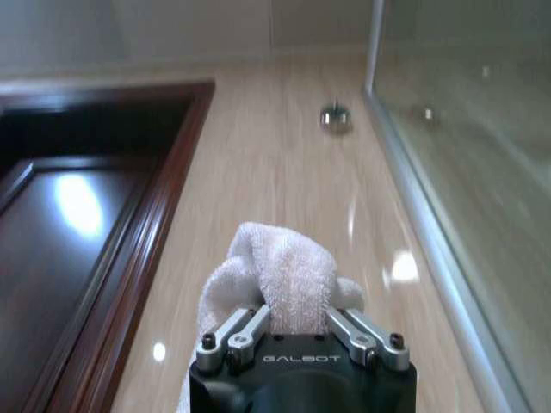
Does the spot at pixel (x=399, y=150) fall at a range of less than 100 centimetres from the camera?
yes
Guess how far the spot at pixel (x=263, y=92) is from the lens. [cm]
approx. 101.0 centimetres
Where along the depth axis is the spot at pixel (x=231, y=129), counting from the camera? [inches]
approx. 33.7 inches
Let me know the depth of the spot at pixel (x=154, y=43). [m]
approx. 1.191 metres
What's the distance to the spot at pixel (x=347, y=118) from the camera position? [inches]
approx. 32.8 inches
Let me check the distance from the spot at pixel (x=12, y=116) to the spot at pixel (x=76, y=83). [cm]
approx. 23.6 centimetres
